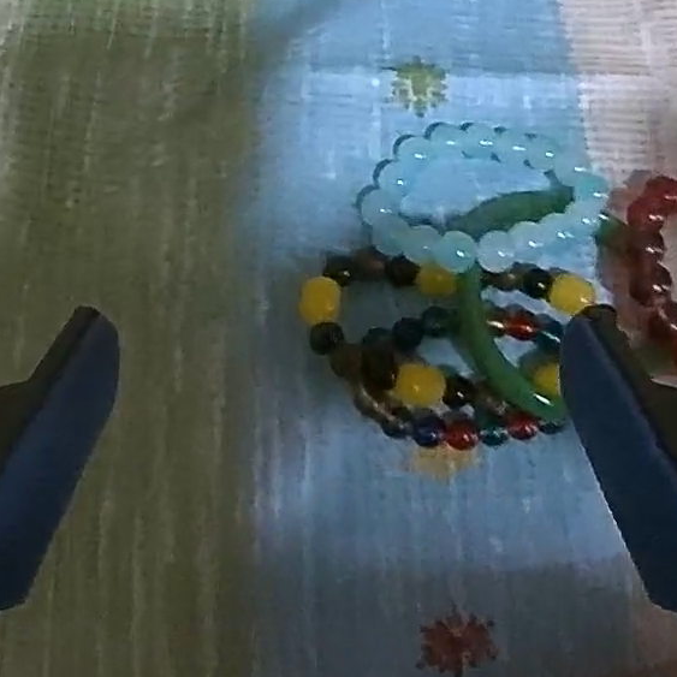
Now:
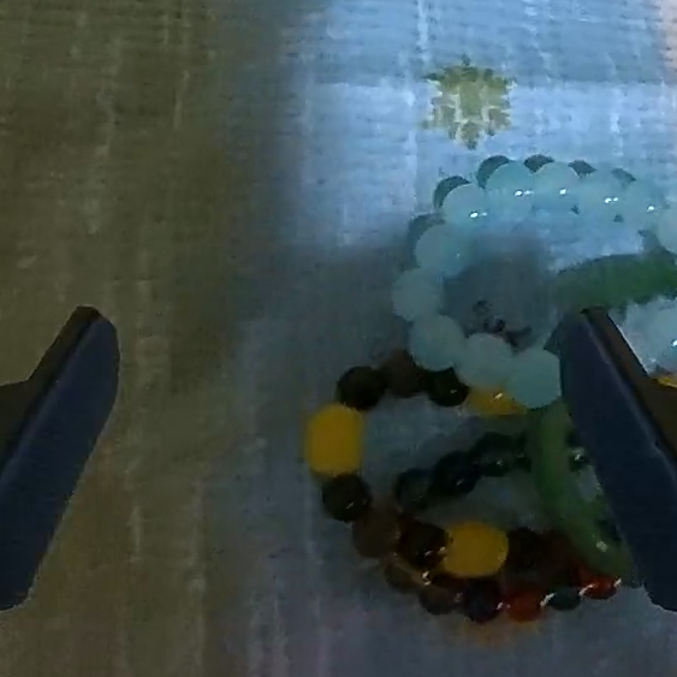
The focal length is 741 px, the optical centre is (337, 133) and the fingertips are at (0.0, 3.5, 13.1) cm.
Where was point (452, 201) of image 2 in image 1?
[405, 149]
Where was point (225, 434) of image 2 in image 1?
[242, 301]
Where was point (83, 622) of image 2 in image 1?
[132, 430]
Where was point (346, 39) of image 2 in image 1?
[333, 44]
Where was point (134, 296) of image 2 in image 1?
[185, 209]
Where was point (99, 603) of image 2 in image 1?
[146, 413]
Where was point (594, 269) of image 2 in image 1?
[511, 199]
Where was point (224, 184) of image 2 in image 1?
[247, 136]
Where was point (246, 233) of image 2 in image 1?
[261, 168]
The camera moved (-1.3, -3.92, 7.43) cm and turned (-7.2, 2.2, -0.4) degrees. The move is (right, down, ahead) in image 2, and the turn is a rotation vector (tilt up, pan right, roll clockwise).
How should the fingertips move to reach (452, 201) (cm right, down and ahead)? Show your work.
Match in image 1: (405, 149)
Lens distortion: small
Corrected for the turn = (405, 149) rotated by (7.2, -2.2, 0.4) degrees = (377, 56)
Shift in y = 56 - 201 = -145 px
Pixels from centre = 56 - 133 = -77 px
Depth = (focal length * move down - pixels from centre * move ahead) / shift = (741 * (-3.92) - (-77) * 7.43) / (-145) = (-2904.72 - (-572.11)) / (-145) = -2332.61 / (-145) = 16.1 cm
Right of the camera = (x - centre x) * depth / focal length = (452 - 337) * 16.1 / 741 = 2.5 cm
Down from the camera = (y - centre y) * depth / focal length = (201 - 133) * 16.1 / 741 = 1.5 cm
Offset = (right, down, depth) - fingertips = (2.5, 1.5, 16.1) - (0.0, 3.5, 13.1) = (2.5, -2.0, 3.0) cm
Is that point where the fingertips would close? no
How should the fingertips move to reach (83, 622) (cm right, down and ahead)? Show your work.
Match in image 1: (132, 430)
Lens distortion: too large to triangulate
Depth ~ 11.5 cm
Right of the camera ~ -5.0 cm
Down from the camera ~ 9.5 cm
Offset = (right, down, depth) - fingertips = (-5.0, 9.5, 11.5) - (0.0, 3.5, 13.1) = (-5.0, 6.0, -1.6) cm
Is that point where the fingertips would close? no
